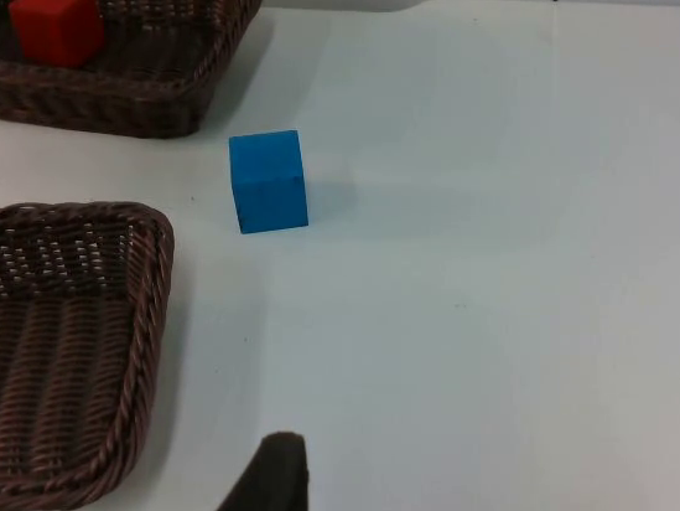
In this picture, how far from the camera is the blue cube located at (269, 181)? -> 19.8in
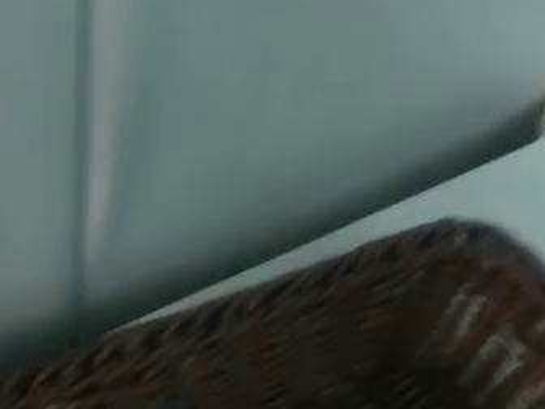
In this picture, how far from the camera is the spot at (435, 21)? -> 16.4in
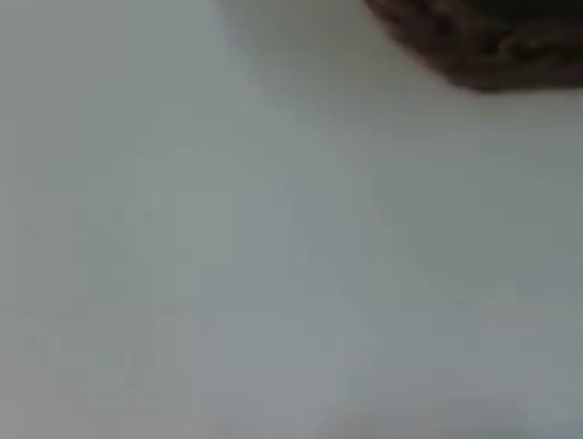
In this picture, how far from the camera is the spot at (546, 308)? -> 14.7in
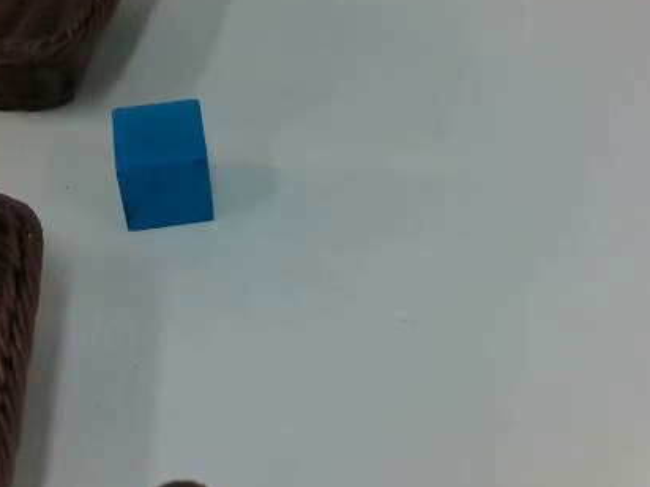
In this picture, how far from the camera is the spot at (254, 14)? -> 26.4in
